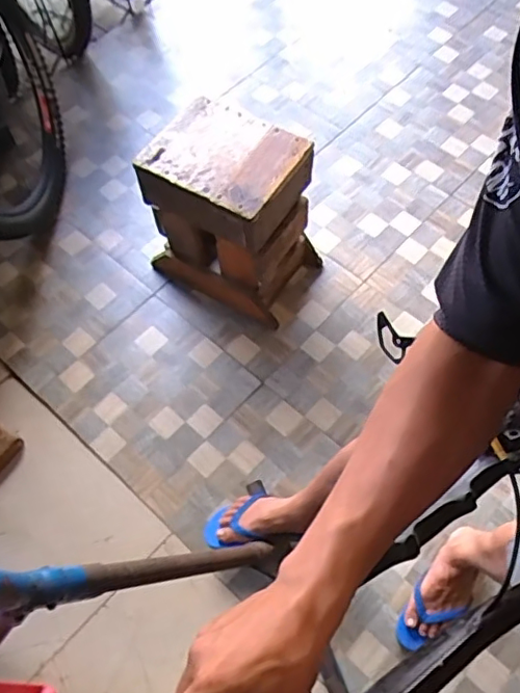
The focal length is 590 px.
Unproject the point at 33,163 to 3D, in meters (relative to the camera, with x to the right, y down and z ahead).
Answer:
(-0.696, -0.561, 1.848)

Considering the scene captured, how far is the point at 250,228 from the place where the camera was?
47.91 inches

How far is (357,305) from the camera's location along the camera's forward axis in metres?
1.55

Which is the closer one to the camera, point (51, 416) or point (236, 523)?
point (236, 523)

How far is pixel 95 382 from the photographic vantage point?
1.50 m

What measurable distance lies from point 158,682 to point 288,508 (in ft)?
1.43

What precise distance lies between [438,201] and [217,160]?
75.3cm

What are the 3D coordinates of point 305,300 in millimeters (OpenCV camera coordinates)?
(121, -121, 1575)

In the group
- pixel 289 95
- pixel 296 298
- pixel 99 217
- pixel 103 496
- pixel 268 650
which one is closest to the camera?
pixel 268 650

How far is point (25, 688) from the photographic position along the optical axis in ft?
3.53

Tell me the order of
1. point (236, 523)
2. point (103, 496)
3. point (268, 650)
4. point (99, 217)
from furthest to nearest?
point (99, 217)
point (103, 496)
point (236, 523)
point (268, 650)

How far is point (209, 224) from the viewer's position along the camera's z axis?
4.044 feet

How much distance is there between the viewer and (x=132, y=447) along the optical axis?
140.7 cm

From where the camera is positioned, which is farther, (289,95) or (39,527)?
(289,95)

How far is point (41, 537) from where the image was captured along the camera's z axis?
4.291ft

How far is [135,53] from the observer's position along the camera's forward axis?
2.16m

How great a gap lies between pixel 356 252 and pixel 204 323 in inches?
18.35

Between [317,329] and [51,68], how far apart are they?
1458 mm

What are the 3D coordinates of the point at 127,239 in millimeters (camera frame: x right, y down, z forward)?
(-382, -308, 1721)

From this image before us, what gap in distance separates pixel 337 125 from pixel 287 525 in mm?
1308

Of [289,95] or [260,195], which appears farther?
[289,95]

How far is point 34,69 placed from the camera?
174.7 centimetres

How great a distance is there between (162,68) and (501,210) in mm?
2010
